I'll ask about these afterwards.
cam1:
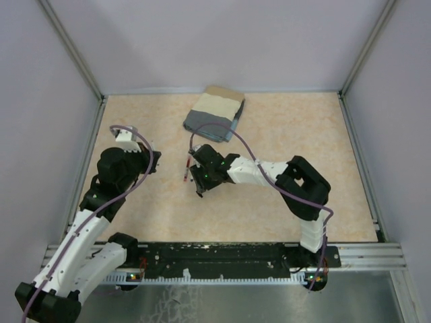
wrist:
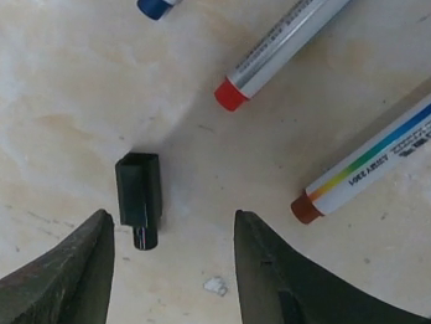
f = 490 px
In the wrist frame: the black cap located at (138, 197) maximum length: 0.035 m
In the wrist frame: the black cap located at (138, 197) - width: 0.014 m
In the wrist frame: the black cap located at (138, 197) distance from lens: 0.164 m
